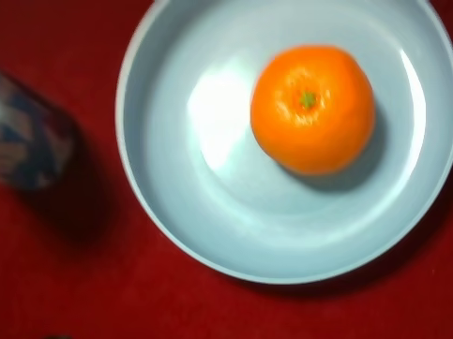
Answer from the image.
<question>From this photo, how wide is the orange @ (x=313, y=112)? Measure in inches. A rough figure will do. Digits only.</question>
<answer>3</answer>
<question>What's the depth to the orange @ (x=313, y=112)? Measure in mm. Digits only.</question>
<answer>318</answer>
